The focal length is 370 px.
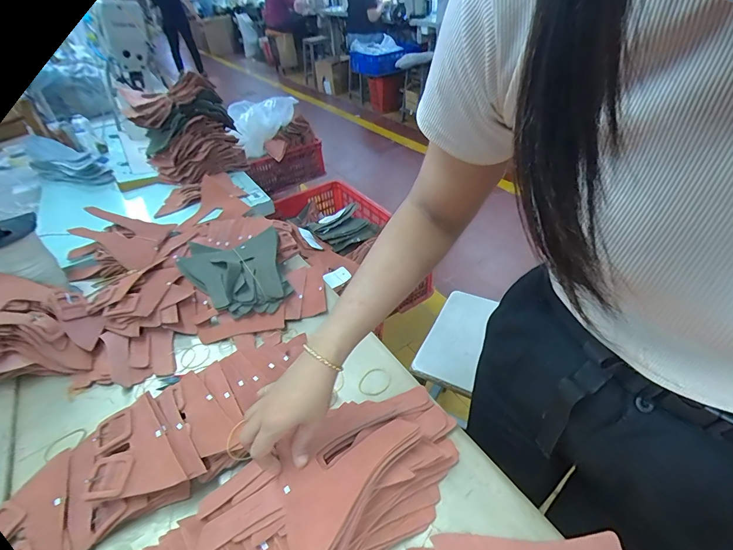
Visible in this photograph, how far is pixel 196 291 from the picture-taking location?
0.70 metres

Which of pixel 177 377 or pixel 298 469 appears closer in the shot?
pixel 298 469

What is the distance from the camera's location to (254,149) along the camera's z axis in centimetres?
166.5

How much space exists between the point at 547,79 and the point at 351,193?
131.4 cm

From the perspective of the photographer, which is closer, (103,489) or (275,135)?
(103,489)

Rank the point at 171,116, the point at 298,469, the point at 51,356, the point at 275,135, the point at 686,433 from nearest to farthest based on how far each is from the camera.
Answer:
the point at 686,433 → the point at 298,469 → the point at 51,356 → the point at 171,116 → the point at 275,135

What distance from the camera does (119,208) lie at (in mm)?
1166

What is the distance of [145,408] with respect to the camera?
0.49 metres

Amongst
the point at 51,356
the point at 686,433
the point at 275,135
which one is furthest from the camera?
the point at 275,135

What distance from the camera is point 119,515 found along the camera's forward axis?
428mm

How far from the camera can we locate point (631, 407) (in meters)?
0.32

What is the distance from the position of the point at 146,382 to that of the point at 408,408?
16.15 inches

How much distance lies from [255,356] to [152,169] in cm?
76.5

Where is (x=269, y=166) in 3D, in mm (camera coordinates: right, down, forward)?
(-442, -496, 1702)

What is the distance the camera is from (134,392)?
0.58 m

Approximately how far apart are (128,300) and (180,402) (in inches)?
9.54

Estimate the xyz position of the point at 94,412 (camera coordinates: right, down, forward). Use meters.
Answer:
(-0.408, 0.206, 0.560)

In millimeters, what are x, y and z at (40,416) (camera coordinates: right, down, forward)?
(-489, 212, 561)

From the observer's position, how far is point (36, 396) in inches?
22.91

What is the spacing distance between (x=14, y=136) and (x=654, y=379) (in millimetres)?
1930

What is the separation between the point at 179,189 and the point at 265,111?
75.2 centimetres

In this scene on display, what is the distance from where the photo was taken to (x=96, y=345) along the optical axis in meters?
0.62

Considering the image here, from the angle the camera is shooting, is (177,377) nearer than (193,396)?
No
